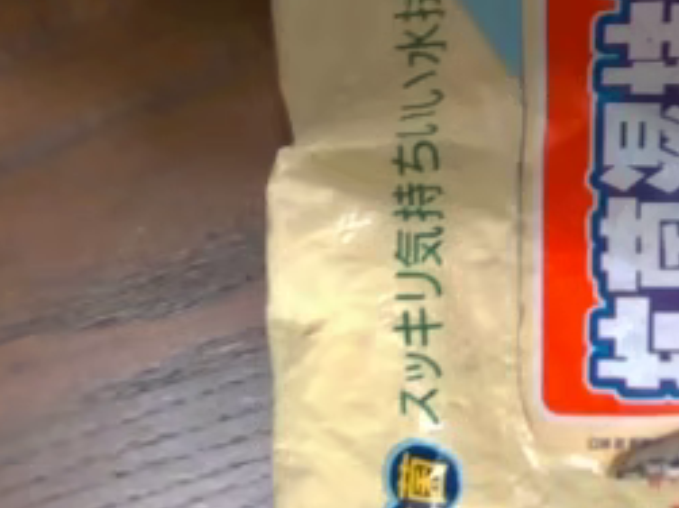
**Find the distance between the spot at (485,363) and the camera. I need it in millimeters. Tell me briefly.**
In camera coordinates, the spot at (485,363) has a depth of 135 mm.

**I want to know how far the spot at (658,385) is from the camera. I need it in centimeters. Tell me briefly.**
Seen from the camera, the spot at (658,385) lies at a depth of 13.4 cm.

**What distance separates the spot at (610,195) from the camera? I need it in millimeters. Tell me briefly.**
The spot at (610,195) sits 129 mm from the camera.

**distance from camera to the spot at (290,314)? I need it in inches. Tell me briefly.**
The spot at (290,314) is at a depth of 5.5 in.

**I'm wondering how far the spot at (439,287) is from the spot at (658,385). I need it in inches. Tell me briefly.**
From the spot at (658,385) to the spot at (439,287) it is 1.4 in.

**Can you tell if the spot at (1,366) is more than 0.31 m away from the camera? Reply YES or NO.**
NO

